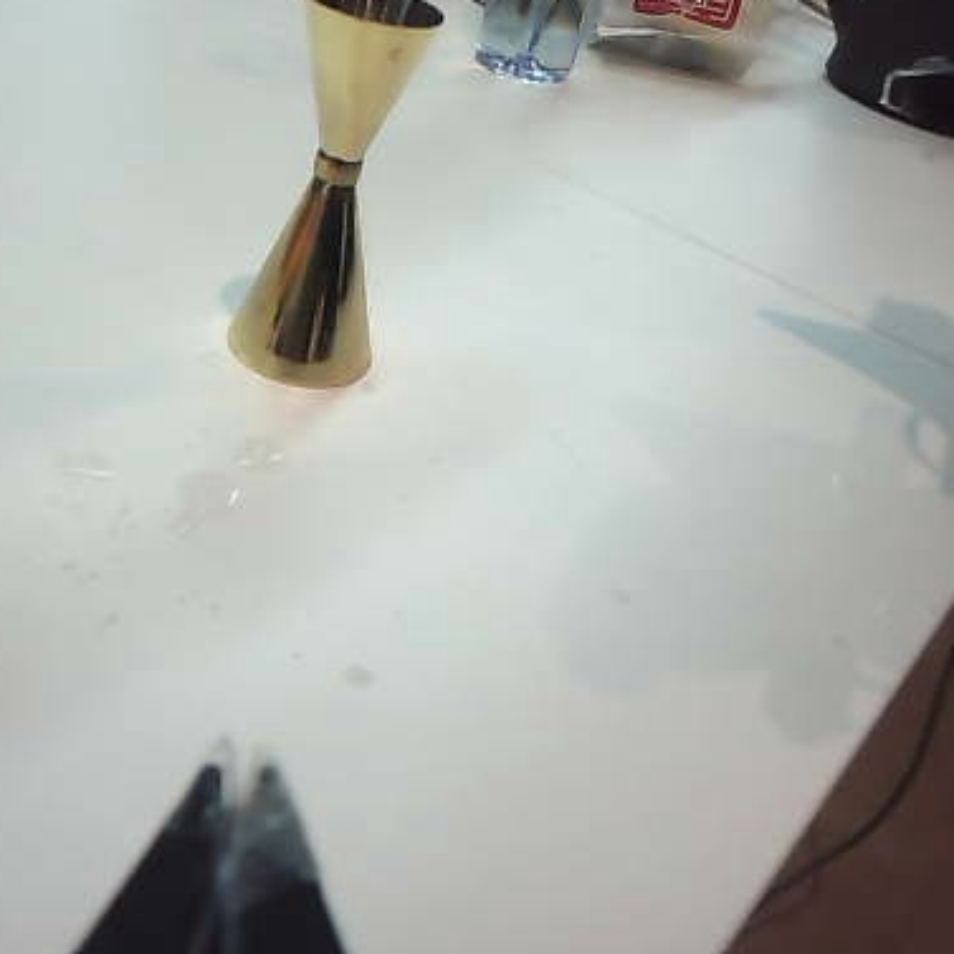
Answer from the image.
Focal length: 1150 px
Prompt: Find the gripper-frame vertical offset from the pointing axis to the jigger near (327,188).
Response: down by 56 mm

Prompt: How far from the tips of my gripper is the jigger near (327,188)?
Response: ~293 mm

